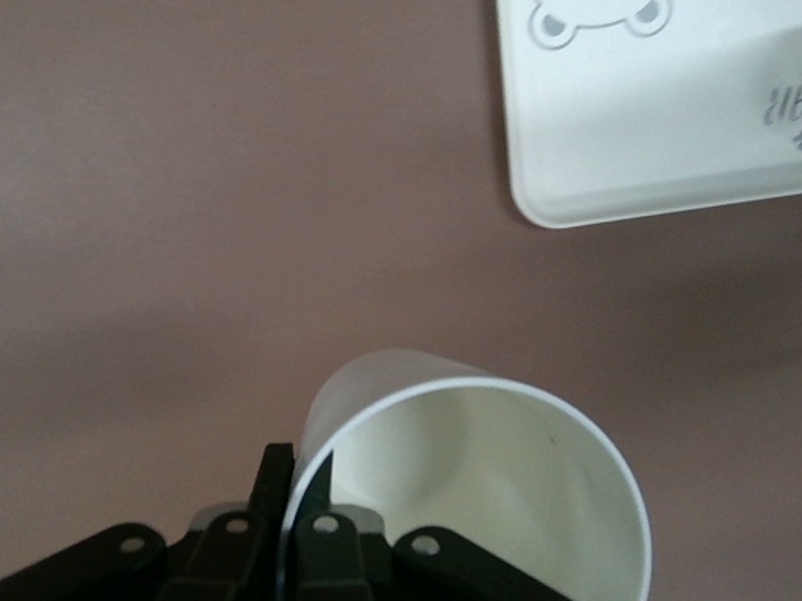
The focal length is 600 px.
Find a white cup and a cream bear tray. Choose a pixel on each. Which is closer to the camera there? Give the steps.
White cup: at (441, 443), depth ≈ 20.2 cm
Cream bear tray: at (661, 16), depth ≈ 38.8 cm
Compare the depths: 20.2 < 38.8
Closer to the camera: white cup
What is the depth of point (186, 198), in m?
0.408
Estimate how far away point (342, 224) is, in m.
0.414
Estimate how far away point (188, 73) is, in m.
0.390
